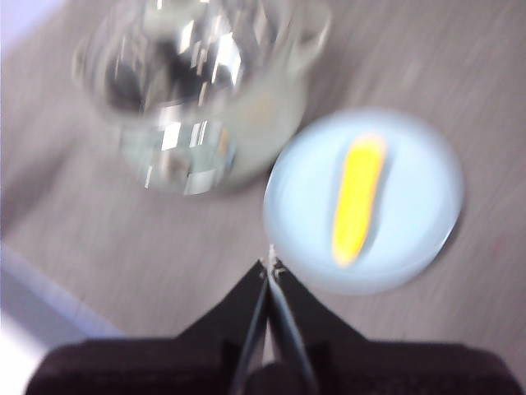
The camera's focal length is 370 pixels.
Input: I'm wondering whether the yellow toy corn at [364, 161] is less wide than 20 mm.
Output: no
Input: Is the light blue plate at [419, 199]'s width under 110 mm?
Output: no
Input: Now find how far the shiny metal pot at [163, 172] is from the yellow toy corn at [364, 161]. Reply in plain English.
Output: Close to 216 mm.
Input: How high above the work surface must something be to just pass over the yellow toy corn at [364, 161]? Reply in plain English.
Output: It reaches 40 mm.
